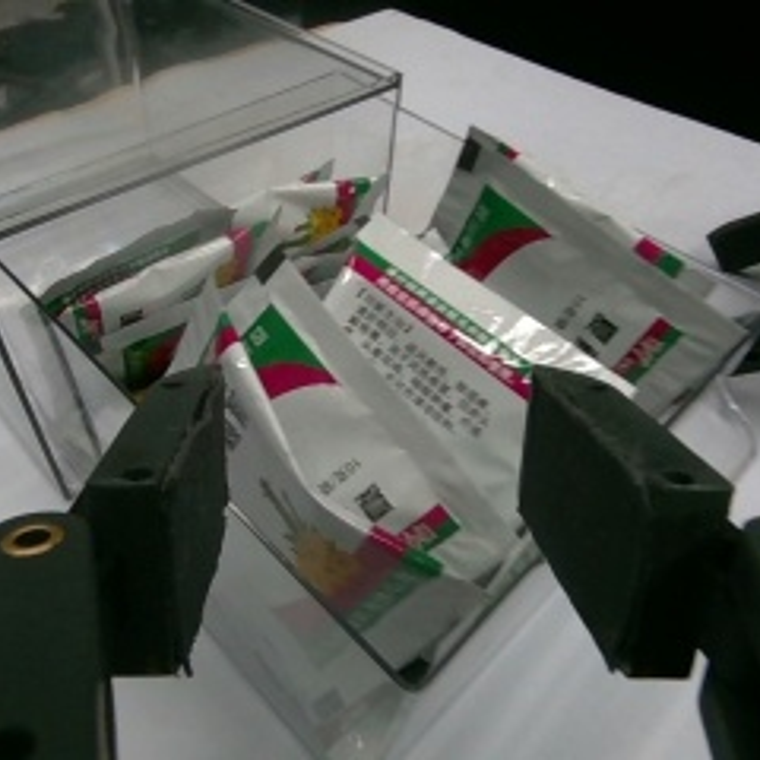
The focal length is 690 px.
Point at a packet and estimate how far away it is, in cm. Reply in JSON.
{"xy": [536, 245], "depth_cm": 18.4}
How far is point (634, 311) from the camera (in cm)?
17.4
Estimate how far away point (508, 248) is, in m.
0.190
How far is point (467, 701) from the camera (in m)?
0.200
